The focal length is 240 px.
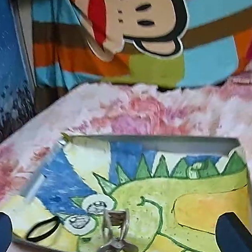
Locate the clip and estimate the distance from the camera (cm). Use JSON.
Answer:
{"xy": [115, 233], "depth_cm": 27.8}

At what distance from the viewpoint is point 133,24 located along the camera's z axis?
1411mm

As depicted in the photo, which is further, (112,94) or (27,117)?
(27,117)

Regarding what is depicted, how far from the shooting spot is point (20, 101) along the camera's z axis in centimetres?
131.5

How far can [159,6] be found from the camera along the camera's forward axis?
1.397m

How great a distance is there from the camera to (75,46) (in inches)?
54.66

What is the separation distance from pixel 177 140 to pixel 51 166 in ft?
0.799

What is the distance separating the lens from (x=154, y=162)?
429 millimetres

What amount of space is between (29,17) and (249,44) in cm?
134.3

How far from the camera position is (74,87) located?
136.5 cm

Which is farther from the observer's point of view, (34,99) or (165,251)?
(34,99)

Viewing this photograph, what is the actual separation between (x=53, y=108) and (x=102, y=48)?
0.712 m

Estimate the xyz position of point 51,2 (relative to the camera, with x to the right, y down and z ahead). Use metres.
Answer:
(-0.482, -0.845, 1.432)

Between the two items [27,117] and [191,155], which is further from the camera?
[27,117]

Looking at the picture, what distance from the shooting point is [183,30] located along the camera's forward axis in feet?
4.330

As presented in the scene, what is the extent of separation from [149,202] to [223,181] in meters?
0.122

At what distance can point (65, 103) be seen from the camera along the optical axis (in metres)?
0.773

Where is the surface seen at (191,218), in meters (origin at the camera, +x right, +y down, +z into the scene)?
(0.094, 0.128, 0.315)
